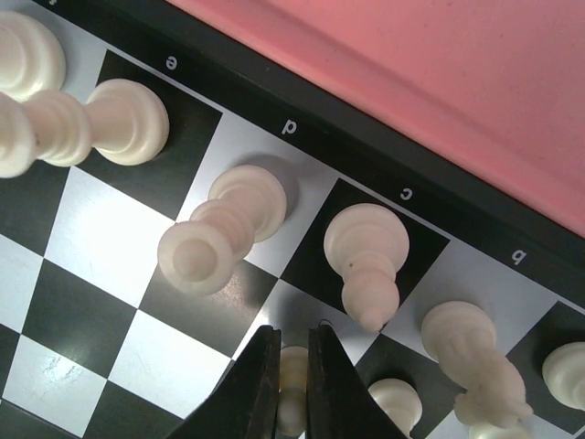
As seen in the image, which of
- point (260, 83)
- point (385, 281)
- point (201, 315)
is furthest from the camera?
point (201, 315)

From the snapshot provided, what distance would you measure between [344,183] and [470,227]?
1.27 inches

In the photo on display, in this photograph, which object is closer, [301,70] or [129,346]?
[301,70]

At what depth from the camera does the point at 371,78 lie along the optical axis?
0.286 feet

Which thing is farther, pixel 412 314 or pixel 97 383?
pixel 97 383

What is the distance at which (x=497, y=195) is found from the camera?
0.084 m

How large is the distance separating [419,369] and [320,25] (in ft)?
0.314

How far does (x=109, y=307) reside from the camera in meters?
0.107

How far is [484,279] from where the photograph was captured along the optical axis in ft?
0.294

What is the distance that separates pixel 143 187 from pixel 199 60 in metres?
0.036

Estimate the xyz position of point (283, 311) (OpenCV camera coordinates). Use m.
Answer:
(-0.003, 0.026, 0.100)

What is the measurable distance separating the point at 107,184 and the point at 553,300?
0.119 meters

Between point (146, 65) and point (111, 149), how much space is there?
2.3cm

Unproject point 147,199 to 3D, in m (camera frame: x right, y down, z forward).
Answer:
(-0.039, -0.005, 0.095)

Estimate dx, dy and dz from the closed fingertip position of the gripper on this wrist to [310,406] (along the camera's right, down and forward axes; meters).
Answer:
(0.003, 0.007, -0.019)

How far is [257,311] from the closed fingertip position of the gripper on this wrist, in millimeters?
15

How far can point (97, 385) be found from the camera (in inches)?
4.65

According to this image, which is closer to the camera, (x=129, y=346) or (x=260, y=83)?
(x=260, y=83)

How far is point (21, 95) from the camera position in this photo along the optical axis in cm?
8.4

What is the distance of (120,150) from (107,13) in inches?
1.30

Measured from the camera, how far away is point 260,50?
8.2cm

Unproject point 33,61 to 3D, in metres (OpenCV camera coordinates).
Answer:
(-0.058, -0.035, 0.080)

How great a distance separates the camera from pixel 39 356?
0.117 metres

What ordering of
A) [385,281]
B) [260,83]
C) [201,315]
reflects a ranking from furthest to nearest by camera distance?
[201,315], [260,83], [385,281]

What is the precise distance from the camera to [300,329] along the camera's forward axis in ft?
0.331

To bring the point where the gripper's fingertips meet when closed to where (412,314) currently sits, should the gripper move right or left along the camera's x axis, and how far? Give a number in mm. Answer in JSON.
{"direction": "right", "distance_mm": 31}

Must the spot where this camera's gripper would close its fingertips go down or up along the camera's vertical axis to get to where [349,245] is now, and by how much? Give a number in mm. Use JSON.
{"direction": "up", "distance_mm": 28}
